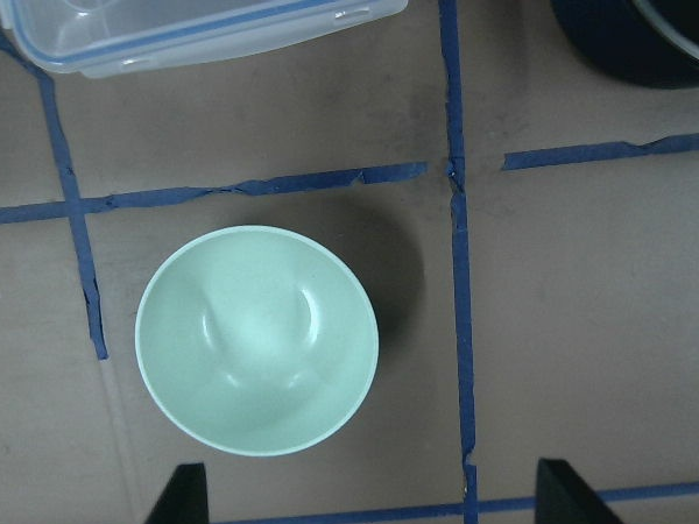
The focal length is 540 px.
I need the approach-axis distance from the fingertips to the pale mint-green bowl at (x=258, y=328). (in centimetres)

~19.5 cm

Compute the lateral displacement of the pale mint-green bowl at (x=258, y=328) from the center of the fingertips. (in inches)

left by 2.3 in

